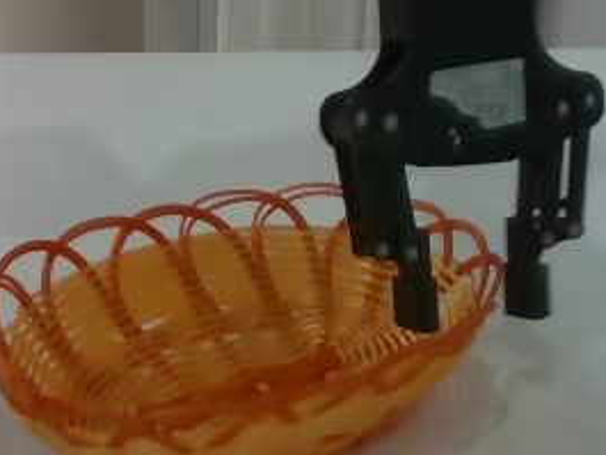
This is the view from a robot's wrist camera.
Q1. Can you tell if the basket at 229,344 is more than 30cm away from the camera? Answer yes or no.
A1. Yes

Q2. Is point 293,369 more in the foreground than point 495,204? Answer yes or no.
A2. Yes

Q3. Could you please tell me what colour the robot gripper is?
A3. Mostly black

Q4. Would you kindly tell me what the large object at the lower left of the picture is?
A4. It is a woven basket with a looped rim.

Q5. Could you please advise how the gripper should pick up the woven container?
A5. Please pinch its rim gently with one finger on each side of the wall, and lift slowly while keeping it level.

